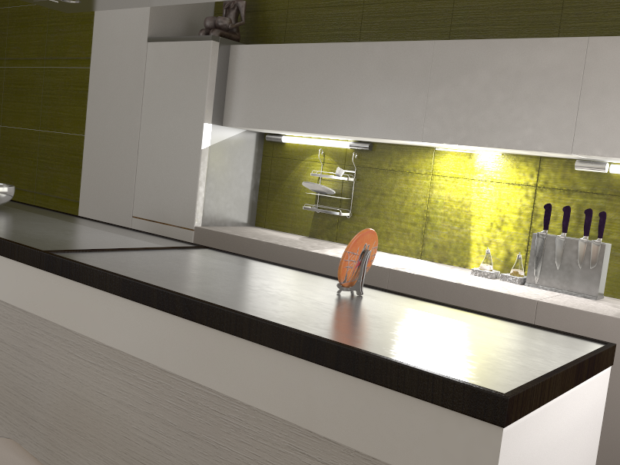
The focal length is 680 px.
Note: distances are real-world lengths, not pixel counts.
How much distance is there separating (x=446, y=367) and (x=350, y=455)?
437mm

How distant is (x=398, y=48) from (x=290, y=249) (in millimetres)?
1037

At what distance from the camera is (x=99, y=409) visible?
2222mm

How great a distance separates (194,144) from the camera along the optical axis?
3.63 meters

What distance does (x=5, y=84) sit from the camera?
15.9 feet

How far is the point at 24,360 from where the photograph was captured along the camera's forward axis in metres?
2.51

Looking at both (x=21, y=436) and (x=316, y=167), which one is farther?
(x=316, y=167)

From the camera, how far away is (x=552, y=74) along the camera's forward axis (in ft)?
8.40

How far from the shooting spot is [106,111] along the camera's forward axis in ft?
13.5

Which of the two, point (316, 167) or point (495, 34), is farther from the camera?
point (316, 167)

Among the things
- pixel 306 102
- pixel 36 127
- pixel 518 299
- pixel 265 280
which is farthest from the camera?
pixel 36 127

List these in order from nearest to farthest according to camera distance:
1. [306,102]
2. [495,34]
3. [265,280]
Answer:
[265,280], [495,34], [306,102]

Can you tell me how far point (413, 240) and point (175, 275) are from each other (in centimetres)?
166

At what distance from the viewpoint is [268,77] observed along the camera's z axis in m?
3.47

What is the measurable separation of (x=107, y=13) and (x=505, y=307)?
116 inches

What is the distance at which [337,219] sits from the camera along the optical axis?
3.62 m

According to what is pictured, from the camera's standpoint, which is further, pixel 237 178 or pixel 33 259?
pixel 237 178

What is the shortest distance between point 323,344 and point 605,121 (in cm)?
162

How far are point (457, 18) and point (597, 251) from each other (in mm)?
1277

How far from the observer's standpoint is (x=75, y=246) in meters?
2.24

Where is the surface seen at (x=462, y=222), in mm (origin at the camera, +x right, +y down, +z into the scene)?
(713, -47, 3160)

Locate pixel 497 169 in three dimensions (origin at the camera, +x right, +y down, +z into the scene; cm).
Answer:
(85, -28, 305)

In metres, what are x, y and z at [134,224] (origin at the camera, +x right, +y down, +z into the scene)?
(-1.02, -0.04, 3.96)
